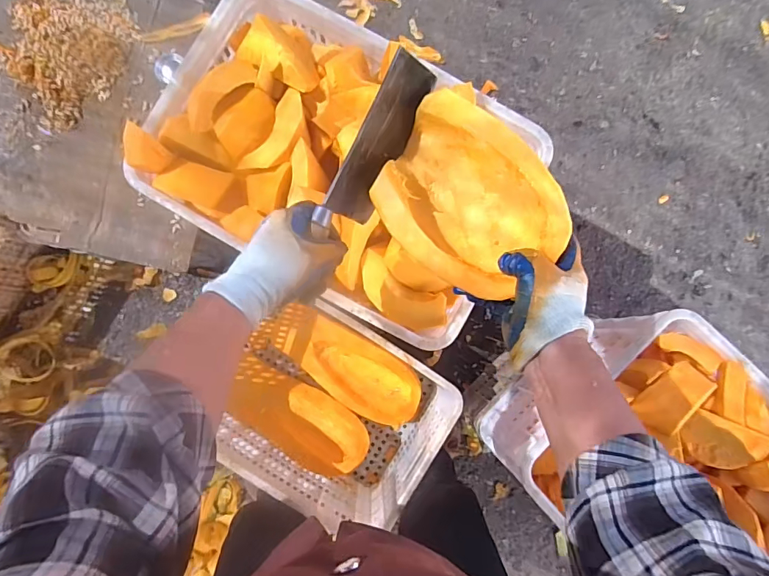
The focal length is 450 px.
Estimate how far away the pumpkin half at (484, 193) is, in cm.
46.7
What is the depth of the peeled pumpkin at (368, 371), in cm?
112.7
